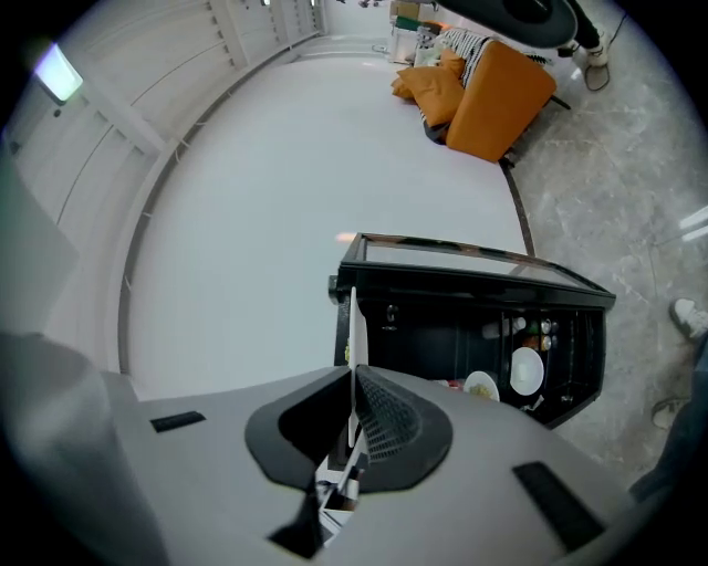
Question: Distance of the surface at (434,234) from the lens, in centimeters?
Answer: Approx. 68.4 cm

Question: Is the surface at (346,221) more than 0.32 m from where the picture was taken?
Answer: Yes

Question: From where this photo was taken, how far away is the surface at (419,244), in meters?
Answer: Approx. 0.581 m

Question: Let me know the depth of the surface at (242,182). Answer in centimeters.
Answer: Approx. 74.7 cm

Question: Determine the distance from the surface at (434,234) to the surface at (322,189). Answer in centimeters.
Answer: Approx. 56.0 cm

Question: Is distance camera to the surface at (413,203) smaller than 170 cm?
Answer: Yes

